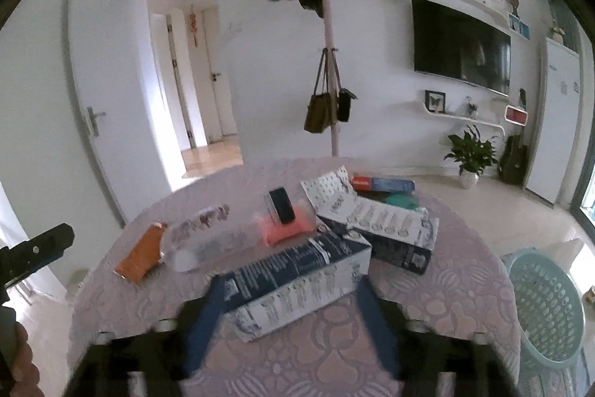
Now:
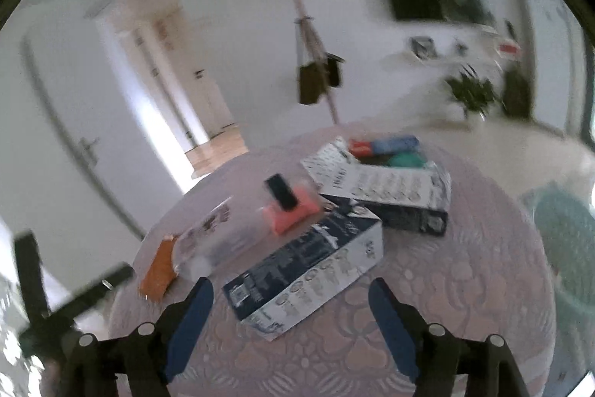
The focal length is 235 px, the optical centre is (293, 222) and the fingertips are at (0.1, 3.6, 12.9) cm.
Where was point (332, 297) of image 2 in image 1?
[312, 311]
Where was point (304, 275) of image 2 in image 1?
[293, 282]
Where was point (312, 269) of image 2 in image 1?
[302, 278]
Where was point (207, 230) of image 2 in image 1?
[203, 225]
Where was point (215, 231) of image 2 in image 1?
[210, 228]
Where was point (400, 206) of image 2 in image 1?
[389, 239]
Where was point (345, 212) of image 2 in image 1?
[340, 233]
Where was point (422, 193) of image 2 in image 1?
[411, 232]
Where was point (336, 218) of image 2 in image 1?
[332, 237]
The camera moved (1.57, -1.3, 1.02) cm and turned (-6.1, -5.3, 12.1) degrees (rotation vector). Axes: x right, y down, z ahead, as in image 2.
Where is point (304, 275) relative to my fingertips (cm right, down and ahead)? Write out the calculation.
Same point in image 1: (293, 282)
Lens distortion: small
Corrected for the turn = (293, 282) rotated by (6.1, 5.3, -12.1) degrees = (324, 253)
Parallax in y = 253 - 275 = -22 px
Pixels from centre = 253 - 222 = 31 px
Depth = (focal length * move down - pixels from centre * move ahead) / parallax = (235 * (-1.3) - 31 * 1.02) / (-22) = (-305.5 - 31.62) / (-22) = -337.12 / (-22) = 15.3 cm
Right of the camera = (x - centre x) * depth / focal length = (304 - 293) * 15.3 / 235 = 0.7 cm
Down from the camera = (y - centre y) * depth / focal length = (275 - 222) * 15.3 / 235 = 3.5 cm
From the fingertips = (right, down, depth) - fingertips = (0.7, 3.5, 15.3) - (0.1, 3.6, 12.9) = (0.6, -0.1, 2.4) cm
Would closing now pinch that exact spot? no
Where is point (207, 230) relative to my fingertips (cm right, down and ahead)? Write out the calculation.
Same point in image 1: (203, 225)
Lens distortion: small
Corrected for the turn = (203, 225) rotated by (6.1, 5.3, -12.1) degrees = (227, 216)
Parallax in x = 227 - 207 = 20 px
Pixels from centre = 227 - 293 = -66 px
Depth = (focal length * move right - pixels from centre * move ahead) / parallax = (235 * 1.57 - (-66) * 1.02) / 20 = (368.95 - (-67.32)) / 20 = 436.27 / 20 = 21.8 cm
Right of the camera ~ -8.4 cm
Down from the camera ~ 0.8 cm
From the fingertips = (right, down, depth) - fingertips = (-8.4, 0.8, 21.8) - (0.1, 3.6, 12.9) = (-8.5, -2.8, 8.9) cm
Would closing now pinch that exact spot? no
